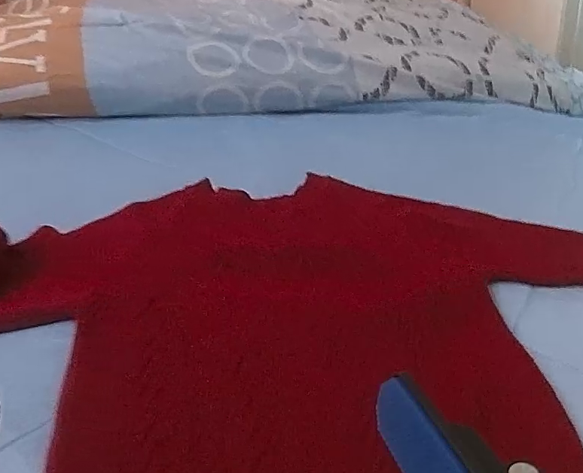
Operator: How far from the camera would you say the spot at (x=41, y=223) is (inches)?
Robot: 20.1 inches
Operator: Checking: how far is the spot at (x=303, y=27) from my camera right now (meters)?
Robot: 0.899 meters
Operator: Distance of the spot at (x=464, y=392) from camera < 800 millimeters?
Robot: yes
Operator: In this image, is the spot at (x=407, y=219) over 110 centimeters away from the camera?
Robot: no
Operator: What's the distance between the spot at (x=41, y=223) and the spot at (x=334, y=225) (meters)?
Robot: 0.356 meters
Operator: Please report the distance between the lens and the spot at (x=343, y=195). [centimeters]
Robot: 59.1 centimeters
